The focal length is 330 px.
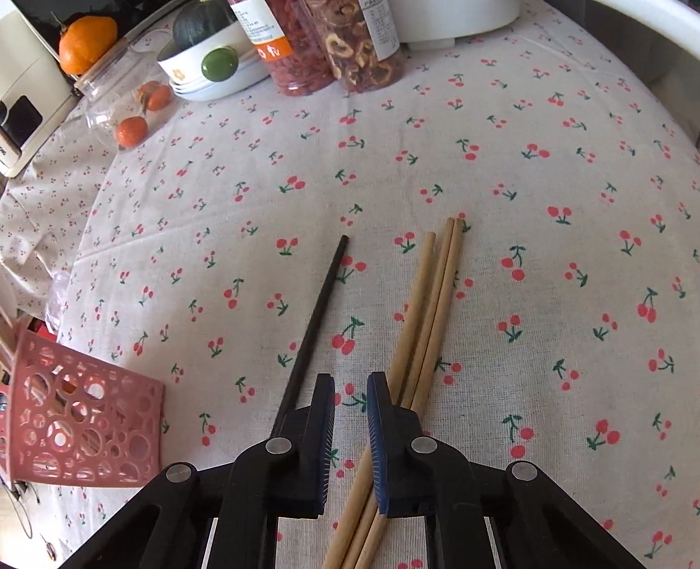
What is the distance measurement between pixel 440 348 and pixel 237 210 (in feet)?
0.51

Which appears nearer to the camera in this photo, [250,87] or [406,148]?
[406,148]

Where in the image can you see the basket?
(83, 433)

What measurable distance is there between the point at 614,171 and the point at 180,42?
0.39m

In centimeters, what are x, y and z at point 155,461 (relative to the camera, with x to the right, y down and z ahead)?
(-11.6, 9.8, 14.8)

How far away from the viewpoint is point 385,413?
0.251 ft

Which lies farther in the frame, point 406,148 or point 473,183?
point 406,148

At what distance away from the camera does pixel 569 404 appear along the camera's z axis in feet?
0.36

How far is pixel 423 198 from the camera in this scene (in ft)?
0.55

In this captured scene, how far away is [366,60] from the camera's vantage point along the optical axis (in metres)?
0.19

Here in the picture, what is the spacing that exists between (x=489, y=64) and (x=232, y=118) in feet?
0.75

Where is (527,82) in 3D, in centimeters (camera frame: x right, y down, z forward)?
(13.0, -15.8, 17.9)

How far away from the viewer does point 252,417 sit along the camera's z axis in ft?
0.49

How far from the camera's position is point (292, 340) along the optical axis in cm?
15.9

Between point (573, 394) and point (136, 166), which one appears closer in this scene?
point (573, 394)

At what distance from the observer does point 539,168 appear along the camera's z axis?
0.15 meters

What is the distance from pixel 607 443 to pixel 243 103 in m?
0.36

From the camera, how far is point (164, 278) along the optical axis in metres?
0.20
